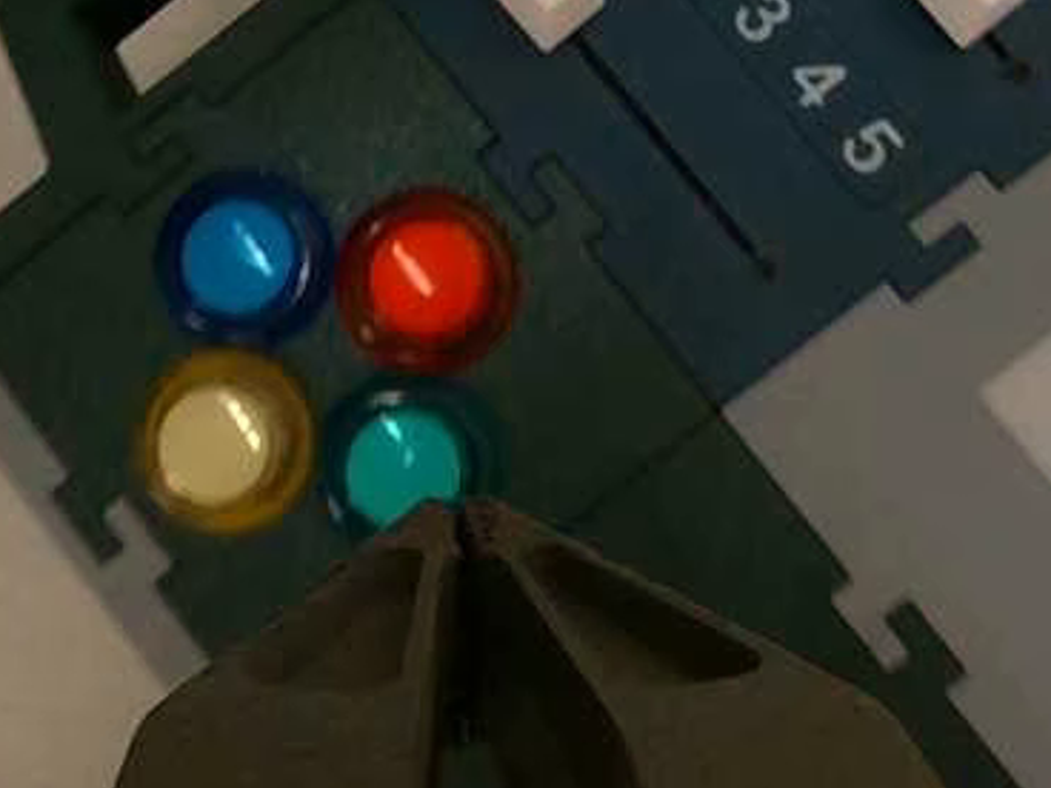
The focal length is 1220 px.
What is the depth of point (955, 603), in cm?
21.1
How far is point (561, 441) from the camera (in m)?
0.218
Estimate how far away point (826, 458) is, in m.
0.214
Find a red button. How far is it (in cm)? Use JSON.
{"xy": [429, 284], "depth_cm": 21.3}
